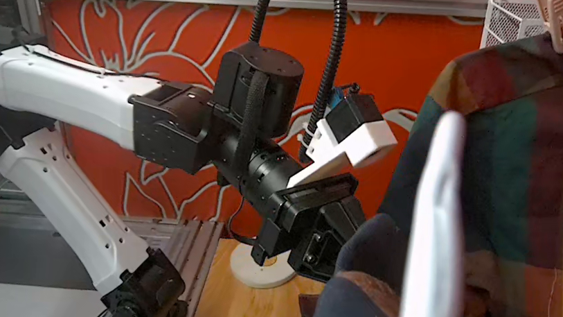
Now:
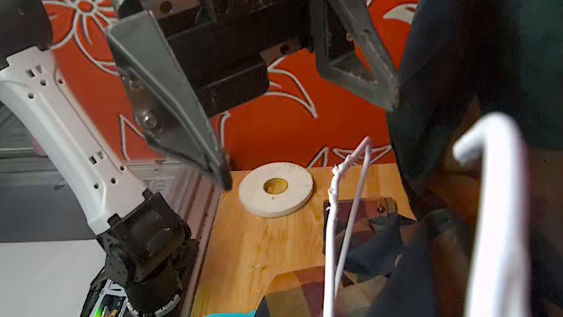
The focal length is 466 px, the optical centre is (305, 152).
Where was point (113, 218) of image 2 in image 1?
[124, 273]
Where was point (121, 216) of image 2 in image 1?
[131, 271]
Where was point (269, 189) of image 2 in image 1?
[259, 260]
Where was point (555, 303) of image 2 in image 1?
out of view
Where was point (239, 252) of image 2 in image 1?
out of view
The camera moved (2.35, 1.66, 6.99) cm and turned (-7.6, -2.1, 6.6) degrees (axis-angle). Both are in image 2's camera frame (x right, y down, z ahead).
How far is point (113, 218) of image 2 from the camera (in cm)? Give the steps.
In image 1: (124, 273)
Lens distortion: small, but non-square pixels can throw off triangulation
Depth: about 50.1 cm
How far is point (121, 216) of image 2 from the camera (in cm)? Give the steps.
In image 1: (131, 271)
Lens distortion: small, but non-square pixels can throw off triangulation
Depth: about 50.9 cm
